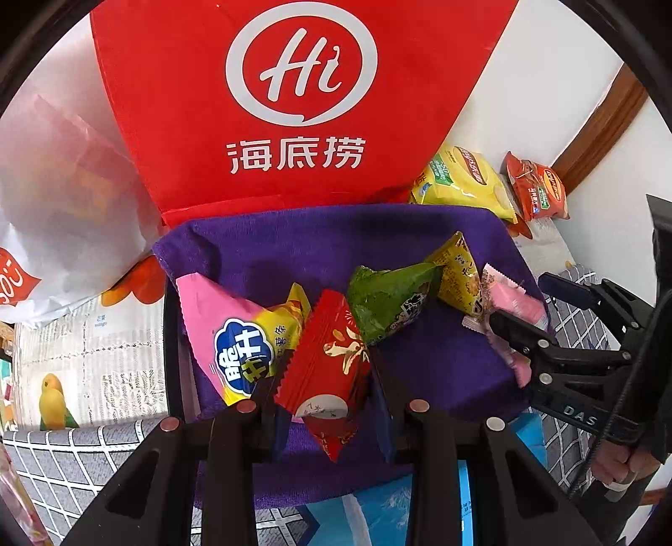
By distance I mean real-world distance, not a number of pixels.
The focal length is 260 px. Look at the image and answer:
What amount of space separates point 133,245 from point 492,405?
13.66 inches

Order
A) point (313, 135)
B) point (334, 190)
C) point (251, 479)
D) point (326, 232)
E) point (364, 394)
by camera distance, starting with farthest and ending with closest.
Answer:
point (326, 232)
point (334, 190)
point (313, 135)
point (364, 394)
point (251, 479)

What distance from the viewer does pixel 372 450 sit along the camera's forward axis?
0.498ft

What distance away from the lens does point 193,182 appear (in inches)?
6.03

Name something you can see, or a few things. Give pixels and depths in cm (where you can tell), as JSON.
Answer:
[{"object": "tall red tote bag", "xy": [293, 105], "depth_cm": 12.1}, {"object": "green packet", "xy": [390, 303], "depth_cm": 16.6}, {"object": "white plastic bag", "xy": [63, 189]}, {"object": "yellow packet", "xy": [457, 273], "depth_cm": 18.7}, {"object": "purple cloth", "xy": [293, 243], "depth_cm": 21.5}, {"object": "pink-and-yellow snack bag", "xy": [235, 336], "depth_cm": 11.7}]

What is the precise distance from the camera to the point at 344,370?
0.086 metres

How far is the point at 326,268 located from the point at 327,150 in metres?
0.096

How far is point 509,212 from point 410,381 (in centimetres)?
27.3

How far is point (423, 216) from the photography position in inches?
9.04

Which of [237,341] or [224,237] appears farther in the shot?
[224,237]

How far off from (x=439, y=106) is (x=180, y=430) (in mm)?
217

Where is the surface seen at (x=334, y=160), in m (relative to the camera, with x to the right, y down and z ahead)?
(0.002, -0.094, 0.167)

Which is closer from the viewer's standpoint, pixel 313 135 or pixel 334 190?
pixel 313 135

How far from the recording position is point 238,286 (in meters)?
0.199

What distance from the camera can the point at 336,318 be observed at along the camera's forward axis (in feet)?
0.318

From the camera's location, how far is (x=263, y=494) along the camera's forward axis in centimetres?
11.1

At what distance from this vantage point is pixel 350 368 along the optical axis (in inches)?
3.45

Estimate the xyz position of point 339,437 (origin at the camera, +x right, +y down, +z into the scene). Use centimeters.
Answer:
(0.4, 5.9, 9.3)
